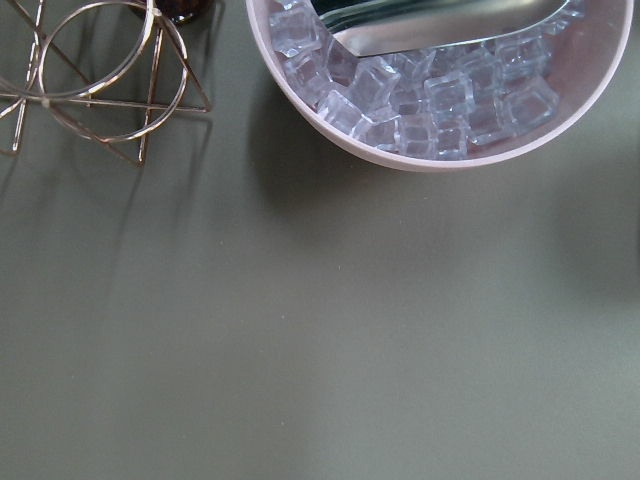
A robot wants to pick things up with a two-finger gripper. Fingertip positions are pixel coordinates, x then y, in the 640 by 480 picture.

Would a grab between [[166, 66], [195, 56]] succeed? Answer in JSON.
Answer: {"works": true}

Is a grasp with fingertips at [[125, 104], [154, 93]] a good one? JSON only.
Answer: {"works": false, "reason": "misses"}

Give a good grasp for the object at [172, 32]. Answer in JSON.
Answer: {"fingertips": [[164, 67], [198, 53]]}

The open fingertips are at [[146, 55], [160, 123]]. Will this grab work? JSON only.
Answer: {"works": false, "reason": "finger_hits_object"}

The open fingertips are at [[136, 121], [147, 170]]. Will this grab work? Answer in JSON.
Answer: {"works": true}

